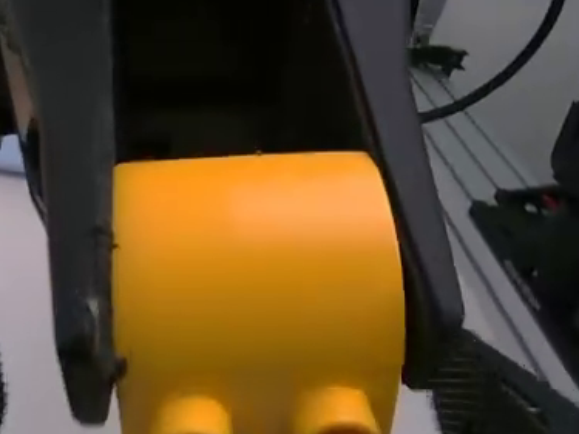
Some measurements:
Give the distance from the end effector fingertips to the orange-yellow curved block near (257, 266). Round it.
4 cm
